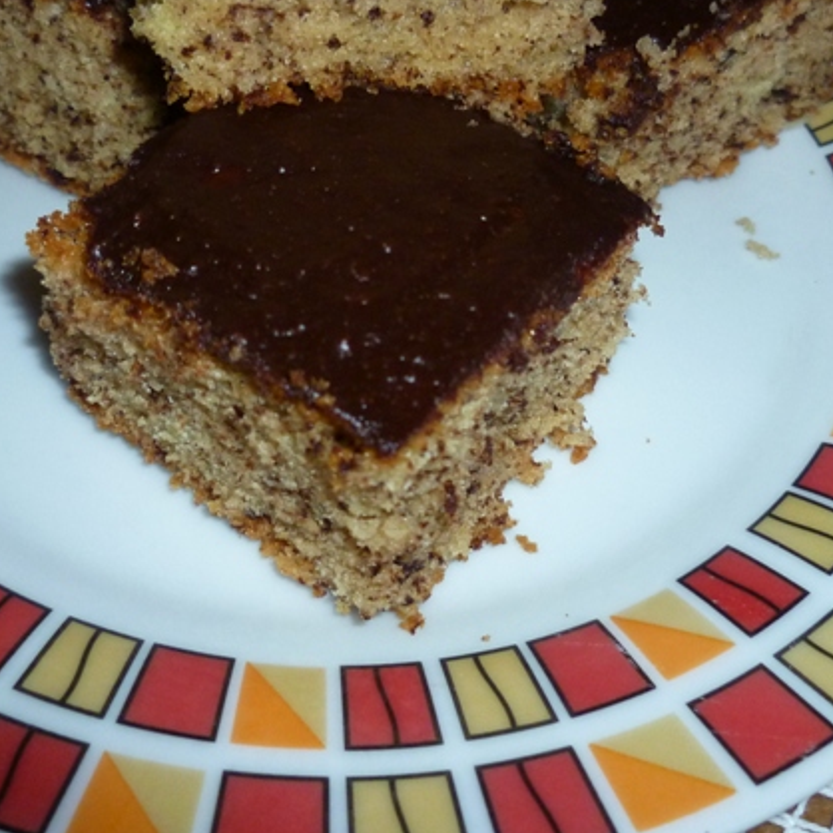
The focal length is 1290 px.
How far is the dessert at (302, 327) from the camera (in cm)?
16.7
